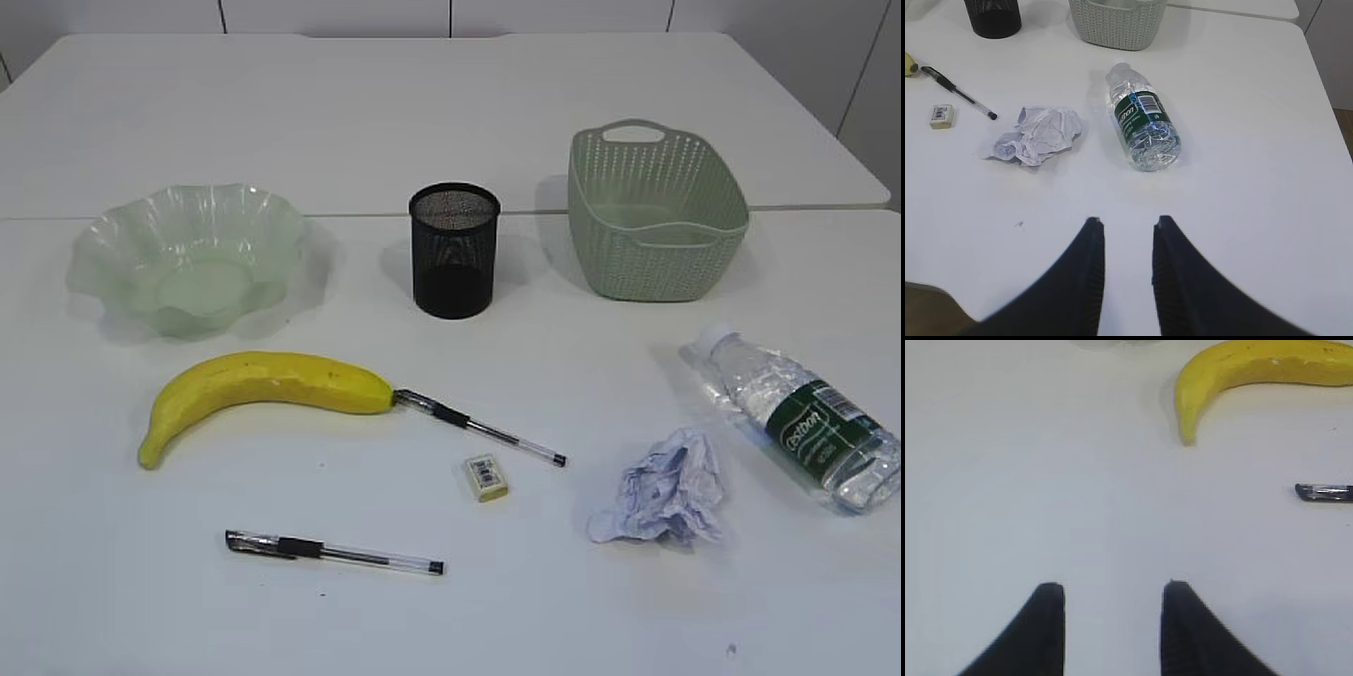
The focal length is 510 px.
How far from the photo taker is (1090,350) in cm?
51.1

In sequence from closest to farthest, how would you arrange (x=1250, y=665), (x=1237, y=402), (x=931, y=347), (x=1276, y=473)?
(x=1250, y=665), (x=1276, y=473), (x=1237, y=402), (x=931, y=347)

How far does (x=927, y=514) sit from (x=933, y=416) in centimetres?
10.8

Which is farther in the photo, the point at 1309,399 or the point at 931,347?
the point at 931,347

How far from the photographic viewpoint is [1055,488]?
0.411 m

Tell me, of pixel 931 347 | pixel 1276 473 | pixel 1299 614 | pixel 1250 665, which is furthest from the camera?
pixel 931 347

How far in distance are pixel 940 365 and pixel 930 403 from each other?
5.4 cm

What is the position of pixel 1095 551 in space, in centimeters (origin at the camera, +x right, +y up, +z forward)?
(-2.5, -3.2, 37.8)

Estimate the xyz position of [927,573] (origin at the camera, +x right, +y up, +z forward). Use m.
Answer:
(-0.145, -0.047, 0.365)

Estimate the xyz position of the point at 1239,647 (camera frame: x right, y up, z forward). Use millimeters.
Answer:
(19, -24, 91)

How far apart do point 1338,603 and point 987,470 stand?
0.933ft

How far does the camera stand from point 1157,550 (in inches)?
14.97

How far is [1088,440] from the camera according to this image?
441 mm

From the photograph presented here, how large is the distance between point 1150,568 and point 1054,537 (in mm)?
77

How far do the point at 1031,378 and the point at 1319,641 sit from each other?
0.335 metres

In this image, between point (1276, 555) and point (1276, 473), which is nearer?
point (1276, 555)

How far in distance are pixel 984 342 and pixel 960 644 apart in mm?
320

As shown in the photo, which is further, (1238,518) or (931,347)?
(931,347)

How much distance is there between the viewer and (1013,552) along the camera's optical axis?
14.84 inches

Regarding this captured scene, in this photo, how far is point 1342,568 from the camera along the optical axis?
1.233ft

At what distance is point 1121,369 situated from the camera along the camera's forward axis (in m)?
0.495

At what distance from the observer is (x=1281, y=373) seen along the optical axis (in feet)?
1.539

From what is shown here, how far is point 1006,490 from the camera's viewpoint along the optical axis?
0.409 meters
